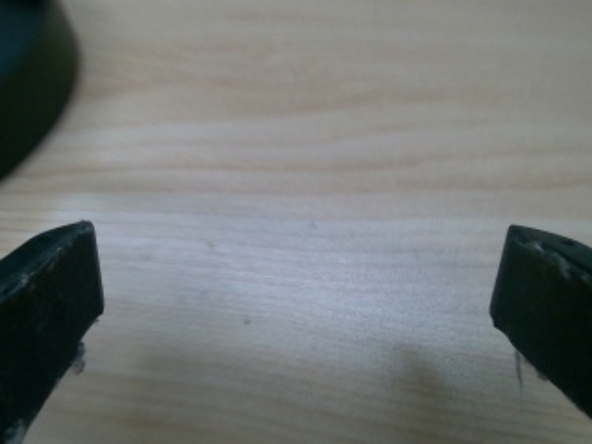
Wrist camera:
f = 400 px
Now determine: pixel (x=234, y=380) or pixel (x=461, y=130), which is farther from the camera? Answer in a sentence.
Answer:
My answer is pixel (x=461, y=130).
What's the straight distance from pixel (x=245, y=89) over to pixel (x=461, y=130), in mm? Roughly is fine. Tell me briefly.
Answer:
Somewhere around 86 mm.
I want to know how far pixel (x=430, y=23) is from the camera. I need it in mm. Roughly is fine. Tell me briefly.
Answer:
Looks like 197 mm.
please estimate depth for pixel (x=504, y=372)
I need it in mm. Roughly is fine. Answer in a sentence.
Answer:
The depth is 114 mm.
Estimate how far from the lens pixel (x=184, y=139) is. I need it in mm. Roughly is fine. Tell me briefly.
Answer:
Depth: 146 mm.
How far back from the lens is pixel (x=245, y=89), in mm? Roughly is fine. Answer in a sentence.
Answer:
It's roughly 162 mm from the lens.
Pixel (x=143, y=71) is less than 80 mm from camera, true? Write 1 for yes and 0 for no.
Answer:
0
